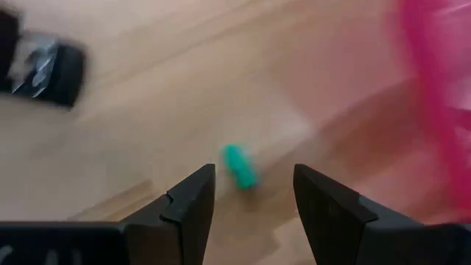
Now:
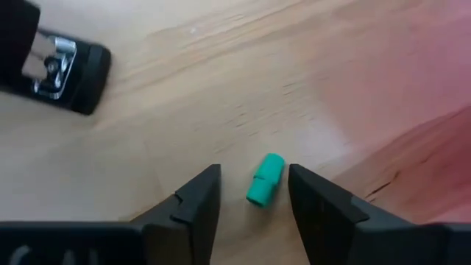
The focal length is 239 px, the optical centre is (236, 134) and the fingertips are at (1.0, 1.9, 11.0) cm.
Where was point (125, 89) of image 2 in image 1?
[101, 84]
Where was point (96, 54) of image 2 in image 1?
[71, 54]
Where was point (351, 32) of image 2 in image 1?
[295, 24]
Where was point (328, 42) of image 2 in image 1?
[277, 34]
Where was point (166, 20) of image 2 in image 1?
[136, 18]
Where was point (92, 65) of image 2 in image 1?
[67, 64]
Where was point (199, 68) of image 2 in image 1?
[169, 61]
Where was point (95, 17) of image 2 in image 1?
[67, 18]
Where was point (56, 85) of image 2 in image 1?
[36, 83]
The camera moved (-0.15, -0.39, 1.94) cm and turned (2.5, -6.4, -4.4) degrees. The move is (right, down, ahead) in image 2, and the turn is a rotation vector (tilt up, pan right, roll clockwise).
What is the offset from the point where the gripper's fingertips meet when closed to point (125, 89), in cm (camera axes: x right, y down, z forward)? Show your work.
In image 1: (101, 84)
Lens distortion: small
With the camera's turn undone = (101, 84) rotated by (-2.5, 6.4, 4.4) degrees = (139, 89)
Parallax in x = 139 - 125 = 14 px
Pixels from centre = 139 - 236 = -97 px
Depth = (focal length · move right - pixels from centre · move ahead) / parallax = (239 · (-0.15) - (-97) · 1.94) / 14 = (-35.85 - (-188.18)) / 14 = 152.33 / 14 = 10.9 cm
Right of the camera = (x - centre x) · depth / focal length = (125 - 236) · 10.9 / 239 = -5.1 cm
Down from the camera = (y - centre y) · depth / focal length = (89 - 134) · 10.9 / 239 = -2.1 cm
From the fingertips = (right, down, depth) - fingertips = (-5.1, -2.1, 10.9) - (1.0, 1.9, 11.0) = (-6.1, -4.0, -0.1) cm
Between the fingers? no
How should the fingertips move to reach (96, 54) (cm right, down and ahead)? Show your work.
In image 1: (71, 54)
Lens distortion: small
With the camera's turn undone = (71, 54) rotated by (-2.5, 6.4, 4.4) degrees = (115, 60)
Parallax in x = 115 - 96 = 19 px
Pixels from centre = 115 - 236 = -121 px
Depth = (focal length · move right - pixels from centre · move ahead) / parallax = (239 · (-0.15) - (-121) · 1.94) / 19 = (-35.85 - (-234.74)) / 19 = 198.89 / 19 = 10.5 cm
Right of the camera = (x - centre x) · depth / focal length = (96 - 236) · 10.5 / 239 = -6.2 cm
Down from the camera = (y - centre y) · depth / focal length = (54 - 134) · 10.5 / 239 = -3.5 cm
From the fingertips = (right, down, depth) - fingertips = (-6.2, -3.5, 10.5) - (1.0, 1.9, 11.0) = (-7.2, -5.4, -0.5) cm
Between the fingers? no
